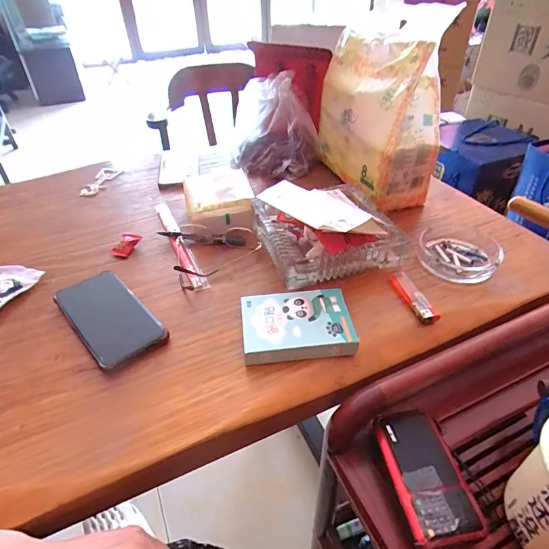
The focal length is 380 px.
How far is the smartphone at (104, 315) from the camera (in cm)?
44.8
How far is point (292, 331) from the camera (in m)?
0.420
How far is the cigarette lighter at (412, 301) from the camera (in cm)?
47.4
